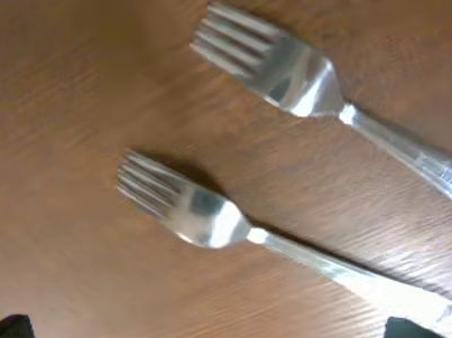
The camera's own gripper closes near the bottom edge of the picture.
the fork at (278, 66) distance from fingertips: 11.1 cm
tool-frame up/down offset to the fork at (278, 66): up by 5.9 cm
